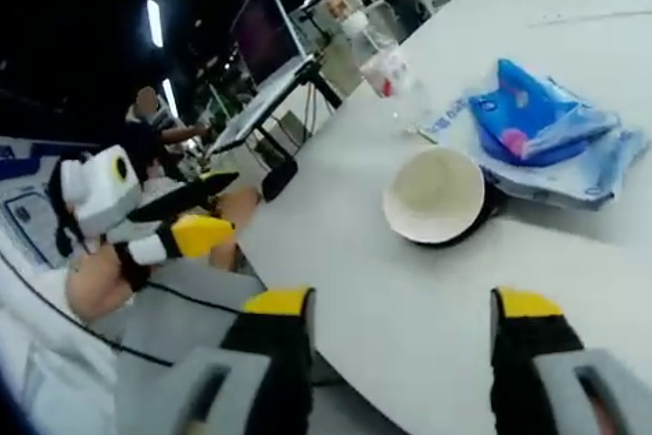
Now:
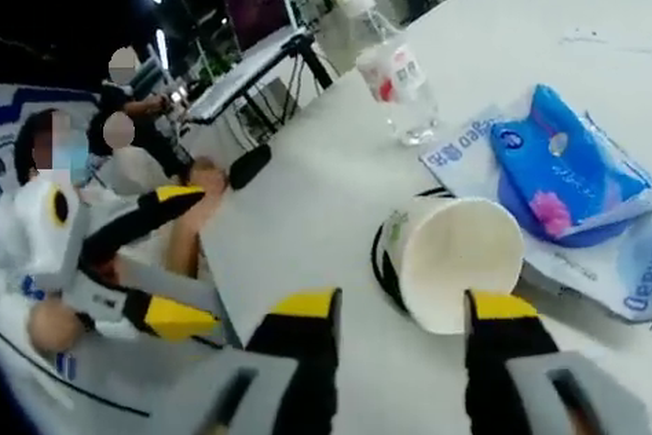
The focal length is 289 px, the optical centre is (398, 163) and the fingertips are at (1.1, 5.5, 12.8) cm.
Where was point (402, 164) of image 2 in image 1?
[407, 146]
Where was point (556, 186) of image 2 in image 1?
[522, 127]
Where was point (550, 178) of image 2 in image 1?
[518, 123]
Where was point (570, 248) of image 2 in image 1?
[539, 166]
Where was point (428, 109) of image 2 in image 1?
[424, 103]
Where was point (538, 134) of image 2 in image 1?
[508, 97]
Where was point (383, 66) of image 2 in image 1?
[381, 70]
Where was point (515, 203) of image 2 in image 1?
[493, 145]
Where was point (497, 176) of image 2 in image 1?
[478, 132]
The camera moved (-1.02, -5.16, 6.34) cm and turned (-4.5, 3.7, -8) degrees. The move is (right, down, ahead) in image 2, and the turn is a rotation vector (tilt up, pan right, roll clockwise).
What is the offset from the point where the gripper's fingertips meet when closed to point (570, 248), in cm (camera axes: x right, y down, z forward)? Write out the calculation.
Same point in image 1: (539, 166)
Lens distortion: too large to triangulate
Depth by eye ≈ 15.0 cm
Right of the camera ≈ 10.6 cm
Down from the camera ≈ 5.2 cm
Offset = (right, down, depth) - fingertips = (10.6, 5.2, 15.0) - (1.1, 5.5, 12.8) = (9.5, -0.3, 2.2) cm
Between the fingers? no
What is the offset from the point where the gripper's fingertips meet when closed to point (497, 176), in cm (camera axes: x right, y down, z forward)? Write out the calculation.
Same point in image 1: (478, 132)
Lens distortion: small
Without the rotation = (478, 132) rotated by (4.5, -3.7, 8) degrees = (464, 120)
Shift in y = 120 - 176 = -56 px
Pixels from centre = 120 - 163 = -43 px
Depth = (focal length * move down - pixels from centre * move ahead) / shift = (289 * (-5.16) - (-43) * 6.34) / (-56) = (-1491.24 - (-272.62)) / (-56) = -1218.62 / (-56) = 21.8 cm
Right of the camera ≈ 7.8 cm
Down from the camera ≈ 1.0 cm
Offset = (right, down, depth) - fingertips = (7.8, 1.0, 21.8) - (1.1, 5.5, 12.8) = (6.7, -4.5, 9.0) cm
Between the fingers? no
